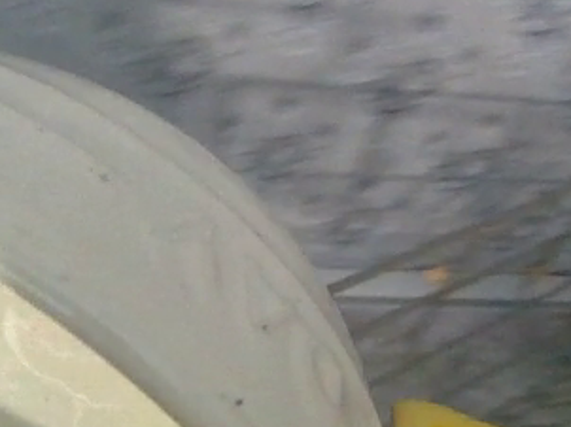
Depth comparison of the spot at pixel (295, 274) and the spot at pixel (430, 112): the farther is the spot at pixel (430, 112).
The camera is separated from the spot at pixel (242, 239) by 0.06 meters.
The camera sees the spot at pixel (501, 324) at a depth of 0.50 meters.
